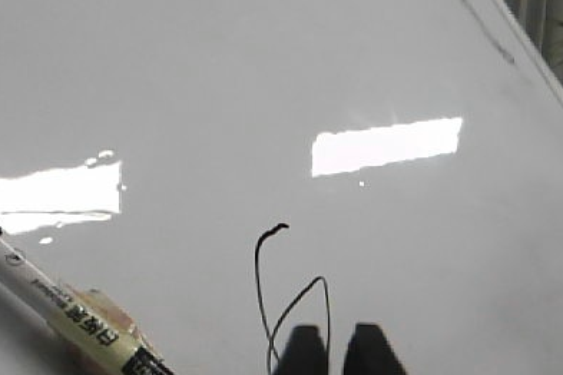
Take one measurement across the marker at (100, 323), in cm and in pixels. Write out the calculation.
Real size ≈ 2.2 cm
Edge pixels: (80, 348), (115, 307)
Apparent size = √((115 − 80)² + (348 − 307)²) = 54 px
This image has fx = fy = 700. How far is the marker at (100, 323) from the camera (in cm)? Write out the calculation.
Distance from the camera = focal length × real size / apparent size = 700 × 2.2 / 54 = 28.5 cm
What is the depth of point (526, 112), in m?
0.637
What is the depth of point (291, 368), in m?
0.095
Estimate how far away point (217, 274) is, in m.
0.348
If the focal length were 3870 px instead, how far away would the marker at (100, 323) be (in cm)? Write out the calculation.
Distance from the camera = focal length × real size / apparent size = 3870 × 2.2 / 54 = 157.7 cm
